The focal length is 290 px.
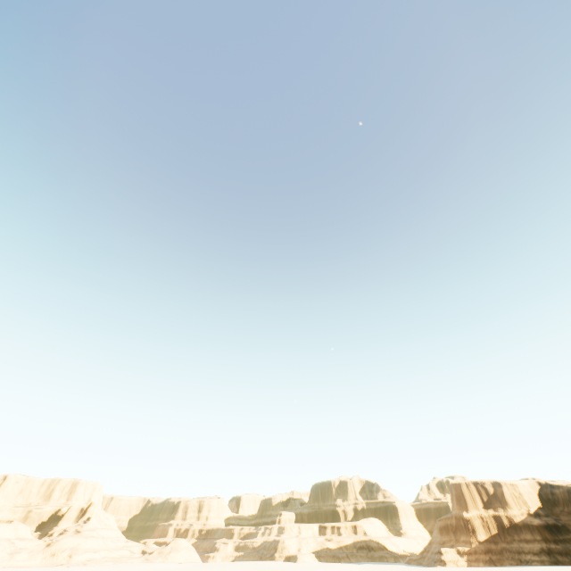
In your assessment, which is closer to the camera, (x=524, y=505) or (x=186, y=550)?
(x=524, y=505)

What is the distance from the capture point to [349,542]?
75438 mm

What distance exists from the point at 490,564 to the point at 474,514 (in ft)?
28.1

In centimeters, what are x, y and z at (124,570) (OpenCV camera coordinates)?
(-3333, 5900, 5909)

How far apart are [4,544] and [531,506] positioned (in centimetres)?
12144

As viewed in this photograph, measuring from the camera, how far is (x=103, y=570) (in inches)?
2298

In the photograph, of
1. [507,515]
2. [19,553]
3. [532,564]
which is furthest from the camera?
[19,553]

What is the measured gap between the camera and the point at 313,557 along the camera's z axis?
230 ft

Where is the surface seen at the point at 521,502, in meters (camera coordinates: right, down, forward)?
(52.00, 47.87, 62.91)

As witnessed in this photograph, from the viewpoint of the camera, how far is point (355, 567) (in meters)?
60.9

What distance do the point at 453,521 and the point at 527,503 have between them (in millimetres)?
16144

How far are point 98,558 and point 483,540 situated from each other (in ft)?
295

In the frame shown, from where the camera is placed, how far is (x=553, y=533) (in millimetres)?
57656

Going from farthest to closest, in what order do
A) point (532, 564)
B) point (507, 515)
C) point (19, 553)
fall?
point (19, 553) > point (507, 515) > point (532, 564)

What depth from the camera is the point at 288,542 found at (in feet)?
243

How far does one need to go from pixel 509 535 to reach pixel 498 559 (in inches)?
216

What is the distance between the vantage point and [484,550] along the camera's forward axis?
58781 mm

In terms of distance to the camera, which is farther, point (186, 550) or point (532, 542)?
point (186, 550)

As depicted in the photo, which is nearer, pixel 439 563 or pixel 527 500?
pixel 439 563

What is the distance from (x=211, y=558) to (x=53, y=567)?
37.8 metres

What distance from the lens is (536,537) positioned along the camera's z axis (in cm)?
5734

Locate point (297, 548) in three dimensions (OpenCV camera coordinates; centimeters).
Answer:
(308, 6724, 7306)

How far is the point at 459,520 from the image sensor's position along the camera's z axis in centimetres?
6419
